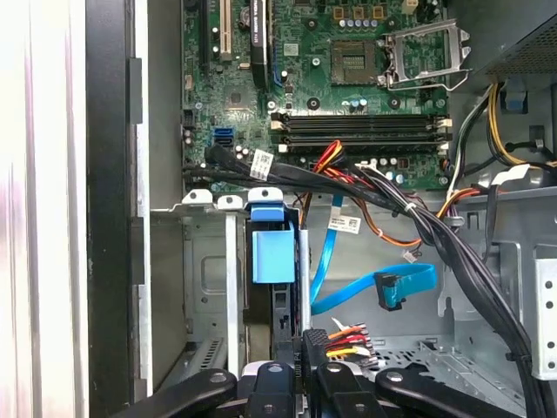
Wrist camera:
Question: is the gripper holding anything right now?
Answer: it doesn't look like it's clearly holding anything, though its black fingers are right by the parts at the bottom of the frame.

Question: camera to the spot @ (271, 252) distance pls
Give it in metres. Roughly is fine.
Answer: 0.17 m

Question: Between the spot at (541, 114) and the spot @ (271, 252), how far is it, in metres? Roughly is fine.
Answer: 0.32 m

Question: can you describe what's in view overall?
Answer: it's a look into an open metal computer case with a green circuit board at the top, including an open cpu socket and some black memory slots. bundles of black and coloured wires run across the middle and down the right, along with bright blue flat cables and a blue plastic piece. black gripper parts show at the bottom, and there's a pale ridged surface off to the left.

Question: Does the spot at (224, 279) sit beyond the 0.7 m mark from the camera? Reply YES or NO.
Answer: NO

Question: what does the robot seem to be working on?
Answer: it looks like it's putting together or taking apart a desktop computer.

